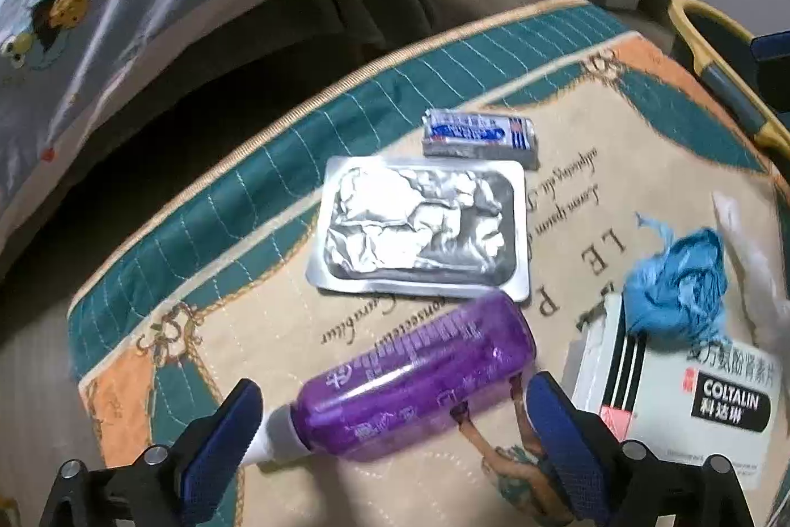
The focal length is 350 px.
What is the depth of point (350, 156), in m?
0.173
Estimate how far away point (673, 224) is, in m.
0.142
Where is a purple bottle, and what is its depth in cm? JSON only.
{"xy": [419, 382], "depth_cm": 11.5}
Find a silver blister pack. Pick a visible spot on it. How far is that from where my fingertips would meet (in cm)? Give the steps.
Where the fingertips would meet: at (395, 376), depth ~ 13.1 cm
Silver blister pack: at (422, 228), depth ~ 14.8 cm
Forward = object depth - fingertip depth = 14.8 - 13.1 = 1.7 cm
Right of the fingertips ~ 1.1 cm
Down from the fingertips ~ -5.9 cm
Total distance = sqrt(forward**2 + right**2 + down**2) = sqrt(1.7**2 + 1.1**2 + (-5.9)**2) = 6.2 cm
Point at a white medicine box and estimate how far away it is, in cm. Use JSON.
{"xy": [685, 404], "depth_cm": 10.0}
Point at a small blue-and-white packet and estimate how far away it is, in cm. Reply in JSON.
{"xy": [481, 138], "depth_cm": 15.7}
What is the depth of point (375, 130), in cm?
17.6
